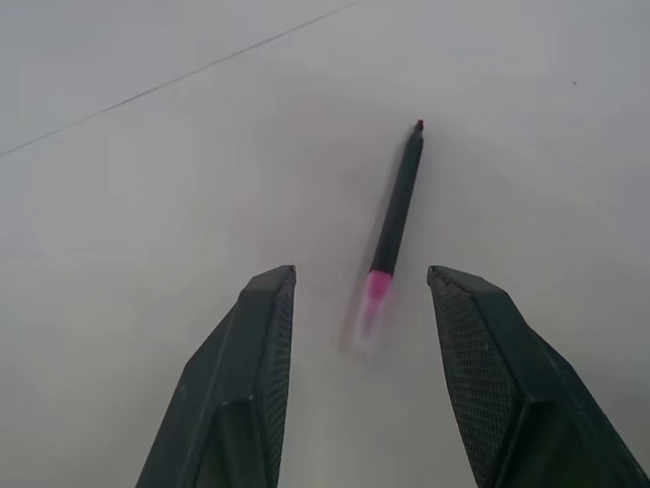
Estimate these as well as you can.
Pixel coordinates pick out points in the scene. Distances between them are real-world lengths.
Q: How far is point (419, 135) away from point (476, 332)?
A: 13.2 cm
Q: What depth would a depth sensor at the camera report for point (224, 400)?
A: 5.9 cm
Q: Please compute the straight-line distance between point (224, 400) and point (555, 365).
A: 5.1 cm
